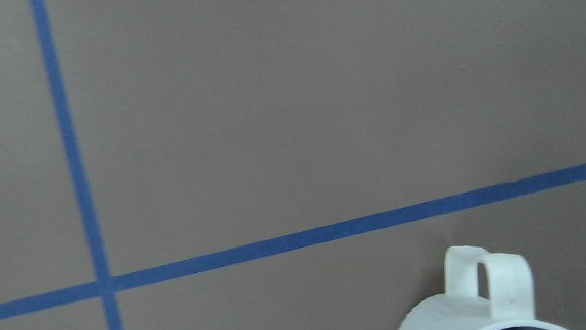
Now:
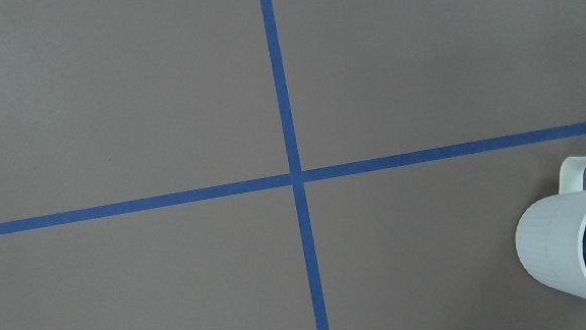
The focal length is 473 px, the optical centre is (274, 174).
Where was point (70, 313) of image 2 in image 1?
out of view
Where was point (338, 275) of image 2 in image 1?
out of view
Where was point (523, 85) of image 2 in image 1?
[394, 144]
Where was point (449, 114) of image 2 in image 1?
[299, 190]
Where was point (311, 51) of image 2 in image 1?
[118, 117]
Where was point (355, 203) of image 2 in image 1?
[183, 316]
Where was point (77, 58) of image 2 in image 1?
out of view
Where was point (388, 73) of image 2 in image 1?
[218, 140]
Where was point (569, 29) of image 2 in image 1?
[451, 64]
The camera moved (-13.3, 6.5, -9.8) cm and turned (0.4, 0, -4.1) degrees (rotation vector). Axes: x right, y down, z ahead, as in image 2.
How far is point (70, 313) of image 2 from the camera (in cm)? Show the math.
Same point in image 1: out of view, so can't triangulate
Depth ≈ 40.4 cm
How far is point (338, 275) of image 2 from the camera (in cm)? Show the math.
Same point in image 1: out of view, so can't triangulate
Depth ≈ 39.6 cm
